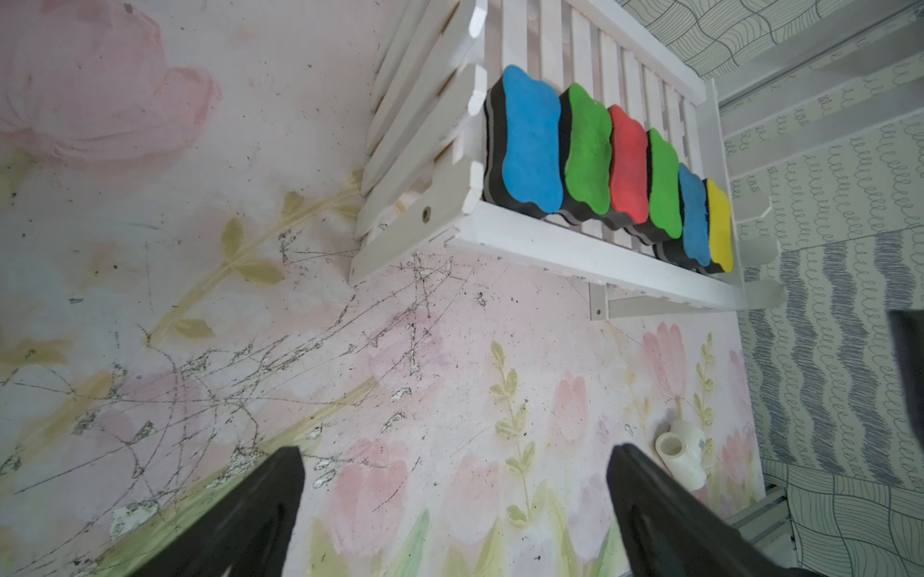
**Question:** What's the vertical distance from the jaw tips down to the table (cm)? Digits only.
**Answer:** 16.8

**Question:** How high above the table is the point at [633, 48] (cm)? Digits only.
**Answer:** 13.5

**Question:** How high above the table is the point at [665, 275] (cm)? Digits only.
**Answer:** 14.2

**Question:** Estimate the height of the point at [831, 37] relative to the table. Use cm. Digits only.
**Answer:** 22.1

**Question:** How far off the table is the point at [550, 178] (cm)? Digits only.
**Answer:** 15.1

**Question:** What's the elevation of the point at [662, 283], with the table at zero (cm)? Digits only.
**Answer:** 14.3

